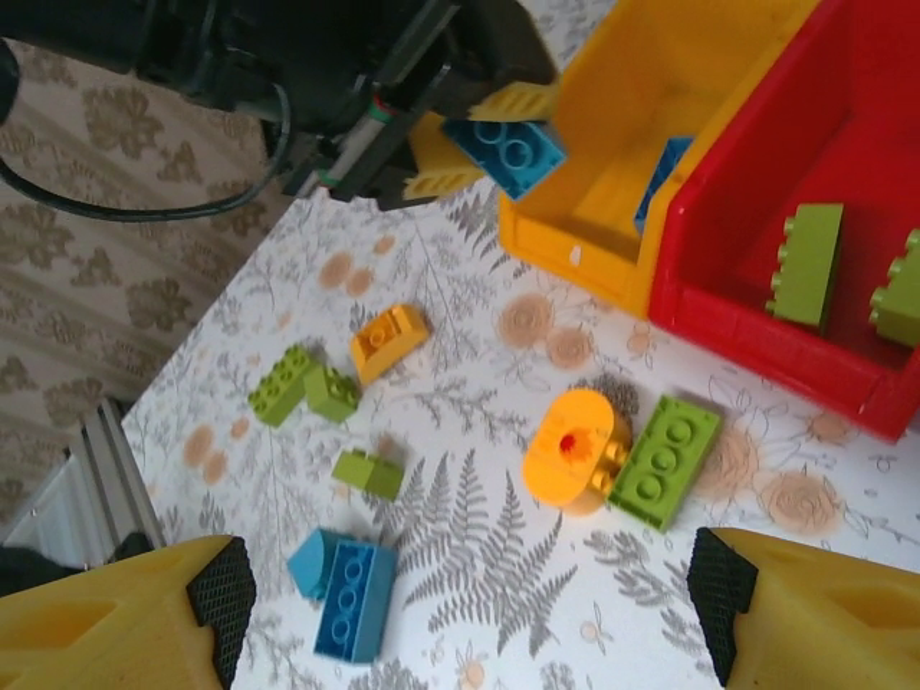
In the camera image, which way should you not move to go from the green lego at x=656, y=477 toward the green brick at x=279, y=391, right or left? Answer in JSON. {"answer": "right"}
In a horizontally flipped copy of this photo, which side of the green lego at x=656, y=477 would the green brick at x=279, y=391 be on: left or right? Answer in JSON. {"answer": "right"}
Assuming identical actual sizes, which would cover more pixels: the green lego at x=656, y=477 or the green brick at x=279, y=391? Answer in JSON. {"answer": "the green lego"}
